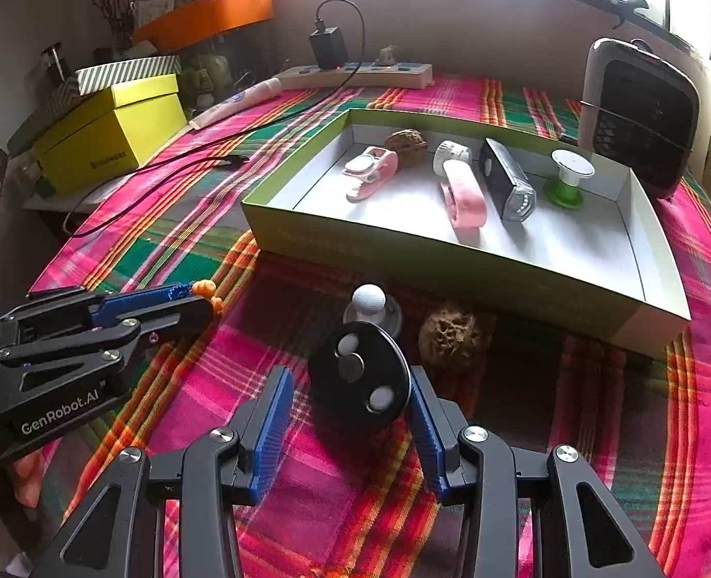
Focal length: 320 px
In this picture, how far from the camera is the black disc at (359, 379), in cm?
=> 11.0cm
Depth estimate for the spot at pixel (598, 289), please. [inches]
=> 4.0in
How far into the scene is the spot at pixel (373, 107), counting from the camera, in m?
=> 0.320m
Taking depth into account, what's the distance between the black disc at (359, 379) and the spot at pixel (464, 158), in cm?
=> 16.4cm
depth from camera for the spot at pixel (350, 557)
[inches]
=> 3.3in
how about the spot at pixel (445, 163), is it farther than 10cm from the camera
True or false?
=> true
